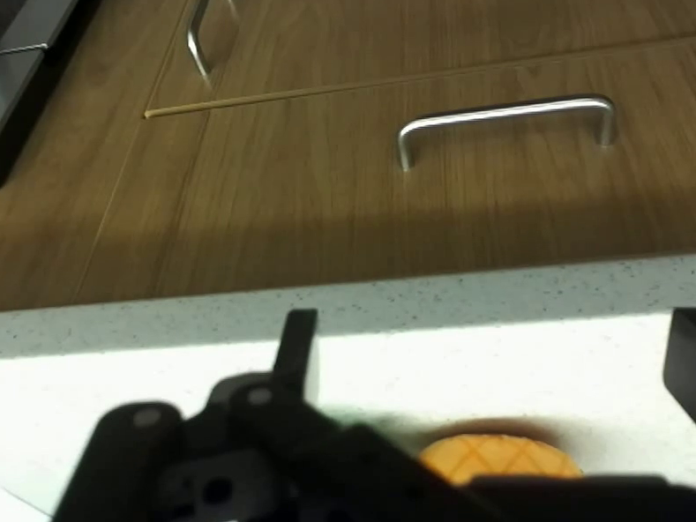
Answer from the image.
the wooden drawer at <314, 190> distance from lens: 34.5 cm
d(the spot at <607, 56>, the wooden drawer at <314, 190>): 18.2 cm
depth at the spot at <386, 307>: 27.6 cm
